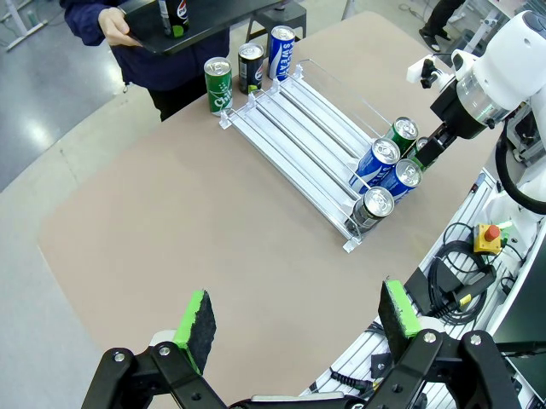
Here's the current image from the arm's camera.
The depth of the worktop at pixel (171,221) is 56.6 cm.
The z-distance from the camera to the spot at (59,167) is 150.9 cm.
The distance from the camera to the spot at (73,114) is 164.0 cm.
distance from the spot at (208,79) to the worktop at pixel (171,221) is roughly 28.2 cm
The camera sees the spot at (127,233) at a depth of 54.8 cm.
